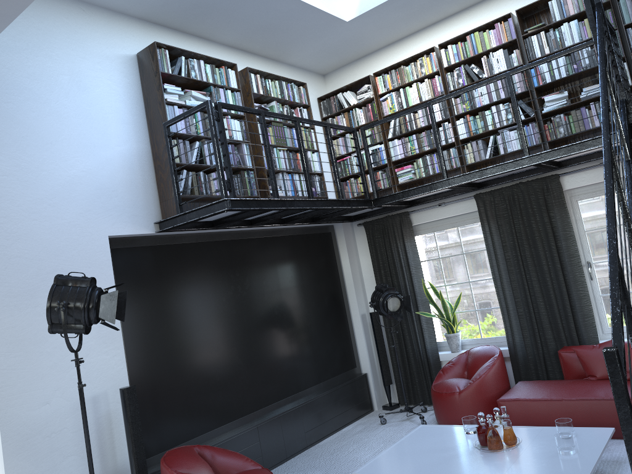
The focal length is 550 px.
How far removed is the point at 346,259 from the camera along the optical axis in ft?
23.6

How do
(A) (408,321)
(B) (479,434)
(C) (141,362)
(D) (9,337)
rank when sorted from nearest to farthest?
(D) (9,337)
(B) (479,434)
(C) (141,362)
(A) (408,321)

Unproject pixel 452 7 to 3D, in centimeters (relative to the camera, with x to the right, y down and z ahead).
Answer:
(157, -239, 628)

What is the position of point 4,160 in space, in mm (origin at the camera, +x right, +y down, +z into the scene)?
(-2283, -402, 4002)

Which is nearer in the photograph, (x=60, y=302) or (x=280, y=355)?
(x=60, y=302)

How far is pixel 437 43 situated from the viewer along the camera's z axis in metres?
6.61

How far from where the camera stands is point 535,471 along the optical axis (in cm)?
365

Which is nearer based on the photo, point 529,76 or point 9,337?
point 9,337

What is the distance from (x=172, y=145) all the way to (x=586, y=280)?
442 cm

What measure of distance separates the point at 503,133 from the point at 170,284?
12.4 ft

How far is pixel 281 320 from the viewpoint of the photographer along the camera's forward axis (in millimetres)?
6084

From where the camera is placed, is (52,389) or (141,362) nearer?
(52,389)

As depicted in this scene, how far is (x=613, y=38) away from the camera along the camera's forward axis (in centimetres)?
458

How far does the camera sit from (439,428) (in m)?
4.96

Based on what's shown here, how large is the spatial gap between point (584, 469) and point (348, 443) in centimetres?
278

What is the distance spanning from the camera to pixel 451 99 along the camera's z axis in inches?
246

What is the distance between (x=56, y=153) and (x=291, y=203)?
1.99 m

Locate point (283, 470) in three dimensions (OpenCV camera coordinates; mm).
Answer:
(-316, 2489, 5326)

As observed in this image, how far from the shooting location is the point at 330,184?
720cm

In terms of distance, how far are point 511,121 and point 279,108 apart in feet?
8.36

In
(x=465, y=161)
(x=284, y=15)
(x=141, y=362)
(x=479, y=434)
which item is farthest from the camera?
(x=465, y=161)

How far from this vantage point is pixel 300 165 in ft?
20.9

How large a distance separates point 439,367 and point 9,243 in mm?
4833
